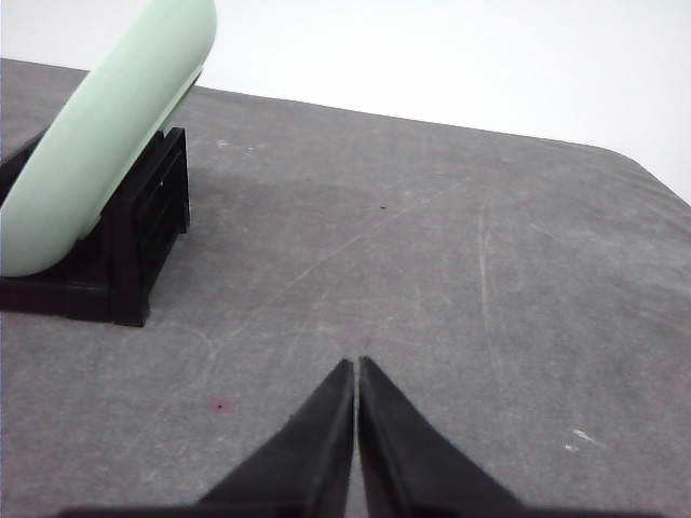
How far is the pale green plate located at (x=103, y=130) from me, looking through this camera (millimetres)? 202
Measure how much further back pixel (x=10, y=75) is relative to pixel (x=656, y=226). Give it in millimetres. 82
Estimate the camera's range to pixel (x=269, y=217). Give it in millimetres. 411
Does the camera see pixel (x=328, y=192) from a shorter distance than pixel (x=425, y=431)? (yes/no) No
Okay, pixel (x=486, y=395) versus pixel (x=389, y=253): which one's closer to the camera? pixel (x=486, y=395)
